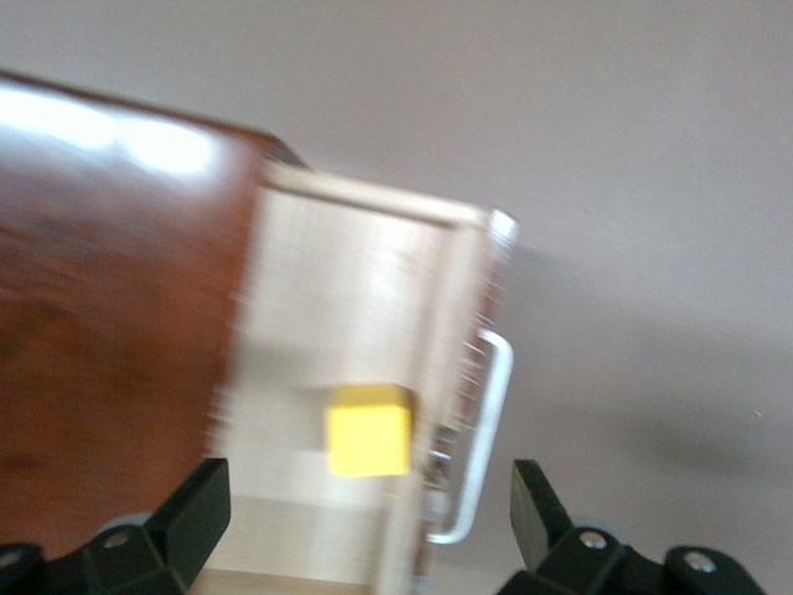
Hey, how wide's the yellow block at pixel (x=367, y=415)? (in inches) The true width of the yellow block at pixel (x=367, y=415) is 2.1 in.
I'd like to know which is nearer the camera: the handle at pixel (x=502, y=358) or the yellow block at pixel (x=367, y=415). Between the handle at pixel (x=502, y=358) and the yellow block at pixel (x=367, y=415), the lens is nearest to the yellow block.
